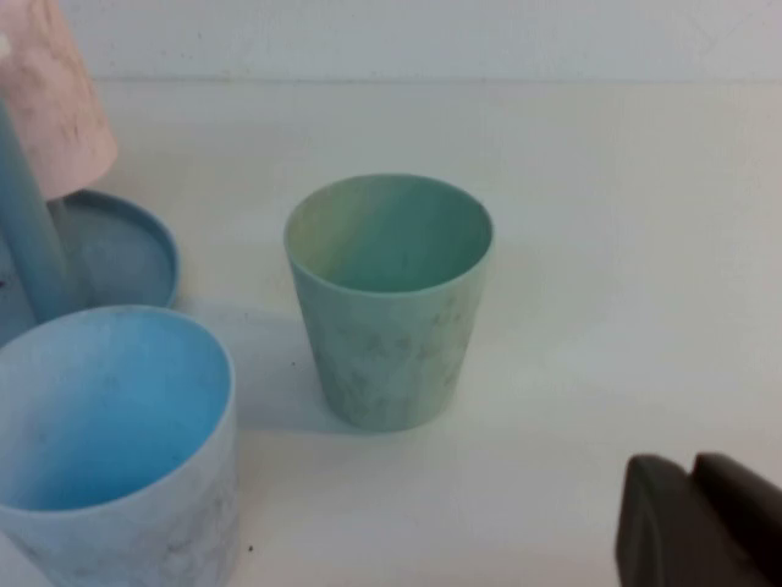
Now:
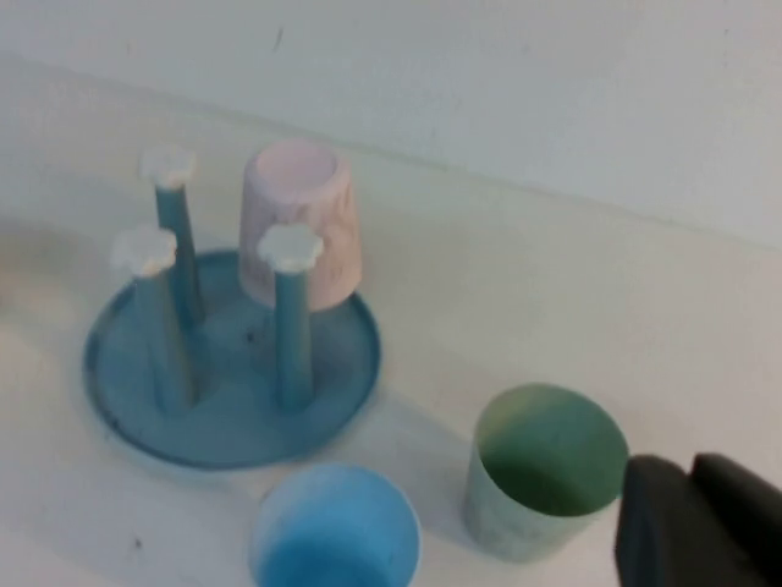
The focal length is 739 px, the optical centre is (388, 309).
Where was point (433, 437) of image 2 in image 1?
[266, 325]
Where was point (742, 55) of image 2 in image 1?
out of view
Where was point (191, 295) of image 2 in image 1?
out of view
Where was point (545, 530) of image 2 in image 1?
[411, 327]
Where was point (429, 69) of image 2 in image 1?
out of view
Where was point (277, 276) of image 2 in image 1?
out of view
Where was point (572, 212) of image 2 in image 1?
[374, 95]
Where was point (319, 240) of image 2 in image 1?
[2, 38]
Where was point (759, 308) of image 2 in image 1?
[593, 130]
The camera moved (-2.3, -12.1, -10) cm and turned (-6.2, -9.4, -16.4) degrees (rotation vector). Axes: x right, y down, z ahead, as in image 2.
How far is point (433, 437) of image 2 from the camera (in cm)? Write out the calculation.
Same point in image 1: (266, 325)
Lens distortion: small
With the camera's turn undone = (266, 325) rotated by (6.2, 9.4, 16.4) degrees = (398, 228)
Disparity in y = 228 - 437 = -209 px
Pixels from centre = 228 - 309 = -81 px
Depth = (focal length × move down - pixels from centre × move ahead) / disparity = (739 × (-12.1) - (-81) × (-10)) / (-209) = (-8941.9 - 810) / (-209) = -9751.9 / (-209) = 46.7 cm
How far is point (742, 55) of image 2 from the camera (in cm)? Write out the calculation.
Same point in image 1: out of view, so can't triangulate
Depth by eye ≈ 52.2 cm
